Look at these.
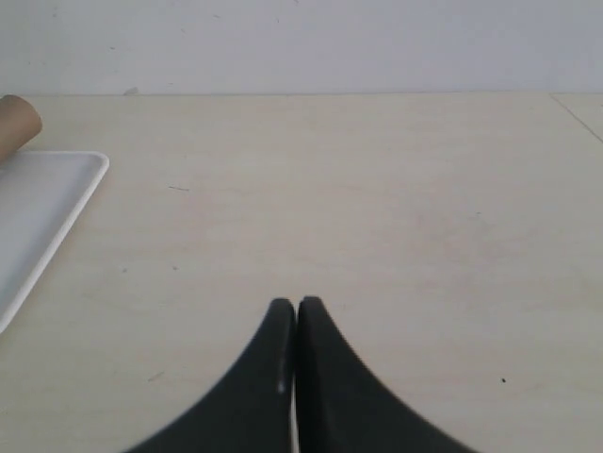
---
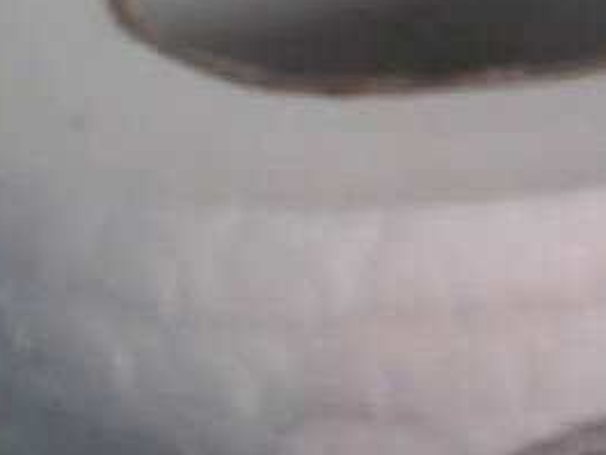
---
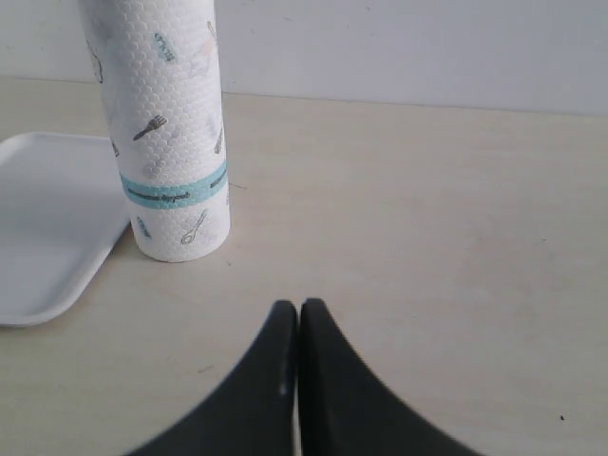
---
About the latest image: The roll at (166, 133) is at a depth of 0.317 meters.
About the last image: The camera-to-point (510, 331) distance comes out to 0.331 meters.
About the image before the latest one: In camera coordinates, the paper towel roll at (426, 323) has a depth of 0.057 meters.
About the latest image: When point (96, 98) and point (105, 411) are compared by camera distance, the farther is point (96, 98).
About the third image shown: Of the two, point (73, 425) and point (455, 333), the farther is point (455, 333).
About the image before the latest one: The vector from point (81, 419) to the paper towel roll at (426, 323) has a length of 0.021 meters.
